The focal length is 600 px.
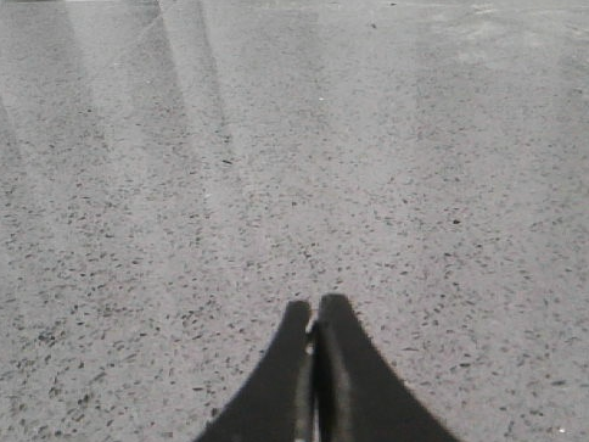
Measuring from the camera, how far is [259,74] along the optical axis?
0.431 metres

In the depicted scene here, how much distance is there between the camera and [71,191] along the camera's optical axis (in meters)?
0.304

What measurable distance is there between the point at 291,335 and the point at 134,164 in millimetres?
246

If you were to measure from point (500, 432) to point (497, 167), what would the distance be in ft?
0.519

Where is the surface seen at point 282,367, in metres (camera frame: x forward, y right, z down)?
(0.088, -0.002, 0.021)

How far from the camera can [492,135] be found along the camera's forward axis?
1.083 ft

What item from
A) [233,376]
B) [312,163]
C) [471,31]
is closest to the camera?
[233,376]

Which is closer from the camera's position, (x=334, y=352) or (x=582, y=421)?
(x=334, y=352)

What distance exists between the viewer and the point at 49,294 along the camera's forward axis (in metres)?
0.239

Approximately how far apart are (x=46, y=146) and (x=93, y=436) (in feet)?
0.695

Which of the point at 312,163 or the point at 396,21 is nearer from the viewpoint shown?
the point at 312,163

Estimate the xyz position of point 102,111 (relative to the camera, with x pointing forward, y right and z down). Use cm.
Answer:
(38.7, -12.3, -7.1)

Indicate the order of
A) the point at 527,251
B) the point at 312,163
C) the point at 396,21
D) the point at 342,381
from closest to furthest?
the point at 342,381, the point at 527,251, the point at 312,163, the point at 396,21

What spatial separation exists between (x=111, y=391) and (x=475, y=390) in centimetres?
11.4

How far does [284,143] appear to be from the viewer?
0.337 meters

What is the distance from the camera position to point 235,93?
1.326 ft

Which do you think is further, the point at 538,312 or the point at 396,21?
the point at 396,21

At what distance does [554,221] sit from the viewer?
26.0 centimetres

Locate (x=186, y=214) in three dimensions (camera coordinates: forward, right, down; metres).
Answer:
(0.280, -0.050, -0.003)

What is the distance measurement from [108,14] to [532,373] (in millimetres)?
535

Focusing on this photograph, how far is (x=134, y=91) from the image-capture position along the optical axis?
0.413m

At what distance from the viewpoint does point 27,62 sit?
0.477 meters
